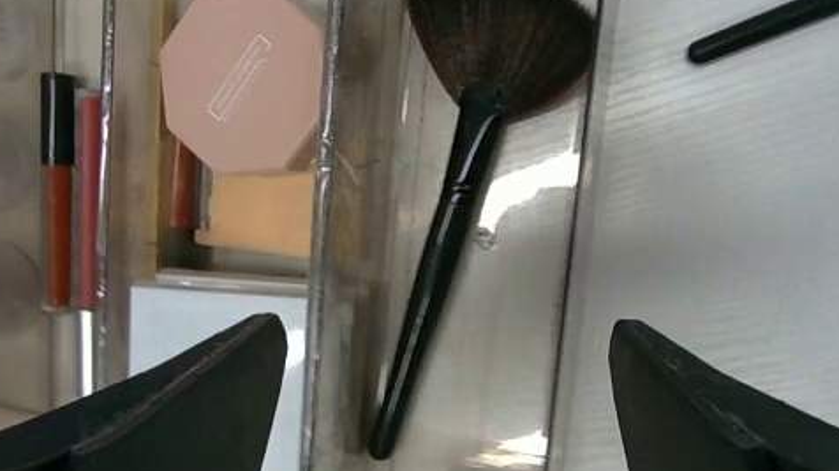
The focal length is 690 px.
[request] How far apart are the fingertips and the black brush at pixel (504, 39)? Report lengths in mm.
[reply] 130 mm
